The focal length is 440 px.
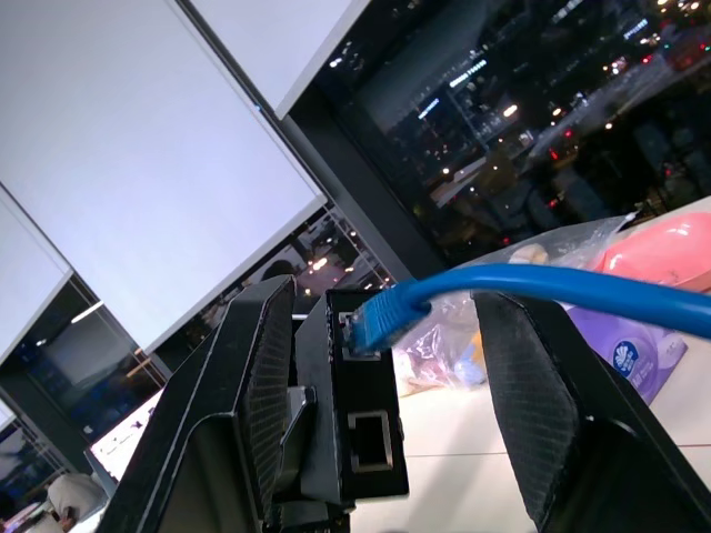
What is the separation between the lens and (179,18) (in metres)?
0.94

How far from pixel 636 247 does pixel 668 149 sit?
2.010 ft

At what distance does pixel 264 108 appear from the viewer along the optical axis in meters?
0.96

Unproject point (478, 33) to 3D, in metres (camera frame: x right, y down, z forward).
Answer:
(0.277, -0.505, 0.944)

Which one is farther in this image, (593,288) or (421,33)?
(421,33)

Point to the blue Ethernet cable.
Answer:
(534, 283)

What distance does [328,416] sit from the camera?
114mm

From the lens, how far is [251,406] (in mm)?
65

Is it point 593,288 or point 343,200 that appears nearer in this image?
point 593,288

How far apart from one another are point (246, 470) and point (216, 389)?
0.01 meters

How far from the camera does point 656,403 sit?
33.2 cm

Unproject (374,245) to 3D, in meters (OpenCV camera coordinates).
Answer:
(0.062, -0.051, 1.095)

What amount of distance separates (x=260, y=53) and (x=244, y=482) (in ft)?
3.22

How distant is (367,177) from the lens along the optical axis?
1103mm

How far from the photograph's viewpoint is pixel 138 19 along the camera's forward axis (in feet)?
3.14

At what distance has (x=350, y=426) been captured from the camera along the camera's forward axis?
111 millimetres

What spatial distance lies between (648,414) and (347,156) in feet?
3.52
